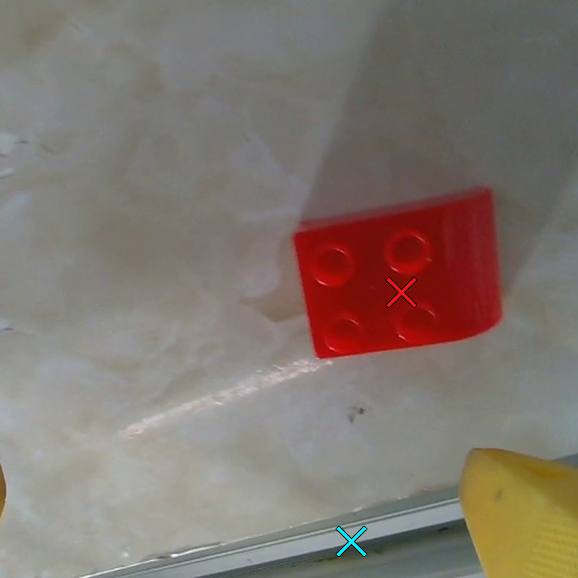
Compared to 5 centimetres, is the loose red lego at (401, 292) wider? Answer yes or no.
no
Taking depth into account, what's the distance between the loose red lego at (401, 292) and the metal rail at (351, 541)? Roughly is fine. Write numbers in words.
nine centimetres
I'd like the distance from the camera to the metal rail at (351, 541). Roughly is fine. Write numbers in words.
fifteen centimetres
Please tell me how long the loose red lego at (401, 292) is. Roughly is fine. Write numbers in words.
five centimetres
